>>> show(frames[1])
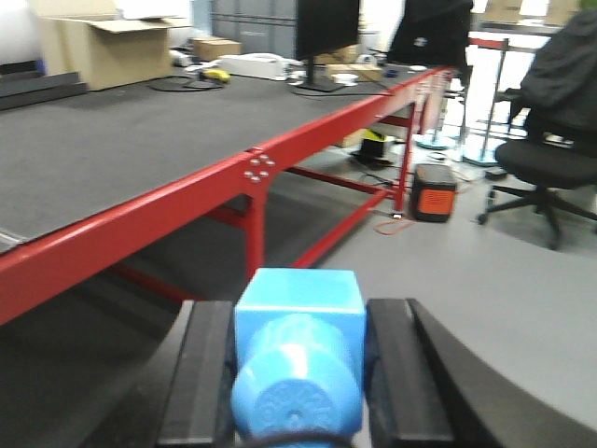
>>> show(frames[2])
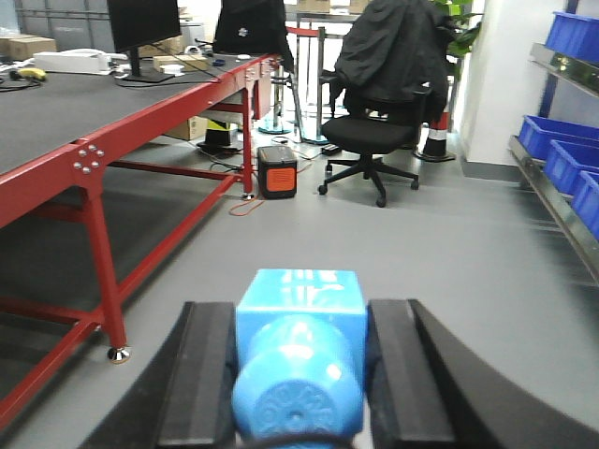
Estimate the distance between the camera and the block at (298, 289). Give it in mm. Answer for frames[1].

115 millimetres

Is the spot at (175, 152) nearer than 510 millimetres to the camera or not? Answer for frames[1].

No

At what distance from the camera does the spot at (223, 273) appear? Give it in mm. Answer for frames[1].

2032 millimetres

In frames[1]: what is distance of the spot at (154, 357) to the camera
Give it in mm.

94 millimetres

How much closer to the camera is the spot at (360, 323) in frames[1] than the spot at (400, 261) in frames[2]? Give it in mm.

2029 millimetres

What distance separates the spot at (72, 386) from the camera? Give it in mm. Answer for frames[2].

1479 millimetres

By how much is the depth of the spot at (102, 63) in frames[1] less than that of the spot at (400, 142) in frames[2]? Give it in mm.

806 millimetres

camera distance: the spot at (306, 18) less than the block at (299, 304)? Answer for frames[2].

No

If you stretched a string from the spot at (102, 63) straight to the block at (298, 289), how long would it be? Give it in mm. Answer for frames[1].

1800 millimetres

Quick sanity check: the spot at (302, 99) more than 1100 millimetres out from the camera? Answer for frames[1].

Yes

